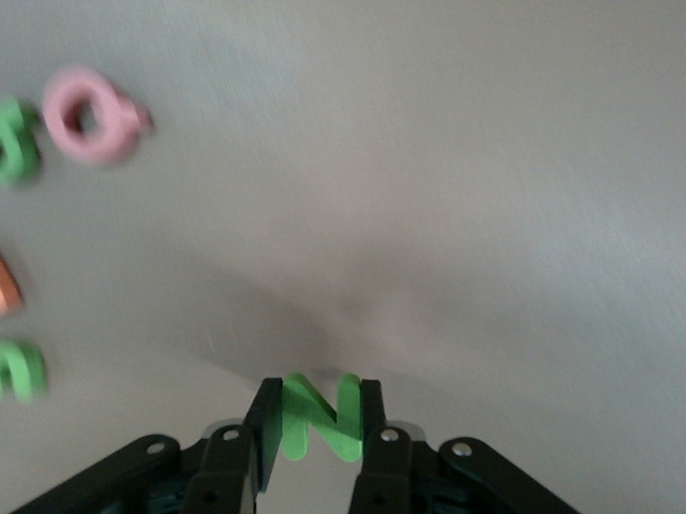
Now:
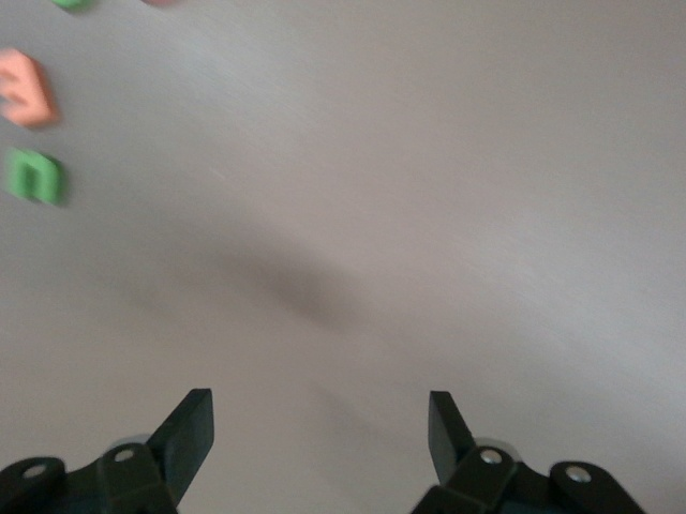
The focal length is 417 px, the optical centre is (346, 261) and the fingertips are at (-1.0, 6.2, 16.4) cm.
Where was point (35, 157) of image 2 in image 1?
[8, 350]
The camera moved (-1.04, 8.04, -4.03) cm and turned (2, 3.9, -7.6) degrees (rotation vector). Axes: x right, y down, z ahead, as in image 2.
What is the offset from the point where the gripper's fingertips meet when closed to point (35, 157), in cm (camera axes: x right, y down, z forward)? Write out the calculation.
Match in image 1: (8, 350)
Lens distortion: small
With the camera's turn undone = (8, 350) rotated by (-2, -3.9, 7.6) degrees = (-55, 321)
Parallax in y = 321 − 157 = 164 px
Pixels from centre = 321 − 261 = 60 px
Depth = (focal length × move down − pixels from centre × move ahead) / parallax = (417 × 8.04 − 60 × (-4.03)) / 164 = (3352.68 − (-241.8)) / 164 = 3594.48 / 164 = 21.9 cm
Right of the camera ≈ -16.5 cm
Down from the camera ≈ -5.5 cm
Offset = (right, down, depth) − fingertips = (-16.5, -5.5, 21.9) − (-1.0, 6.2, 16.4) = (-15.5, -11.7, 5.5) cm
Would closing now pinch that exact spot? no
